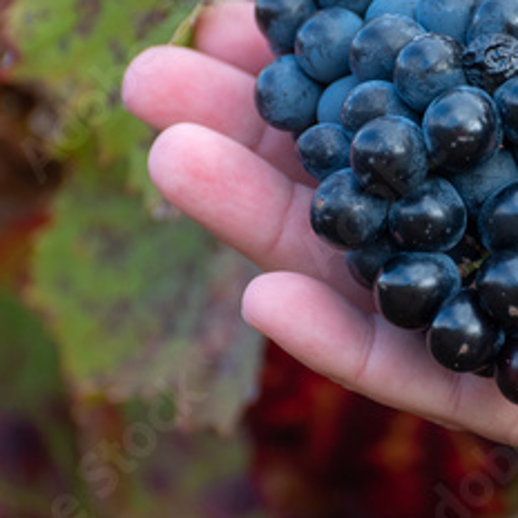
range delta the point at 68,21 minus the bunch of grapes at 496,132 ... 4 inches
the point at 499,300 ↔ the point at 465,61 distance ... 2 inches
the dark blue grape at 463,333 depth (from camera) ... 10 inches
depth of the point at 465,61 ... 11 inches
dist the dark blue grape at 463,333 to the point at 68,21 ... 6 inches
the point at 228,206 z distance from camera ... 12 inches
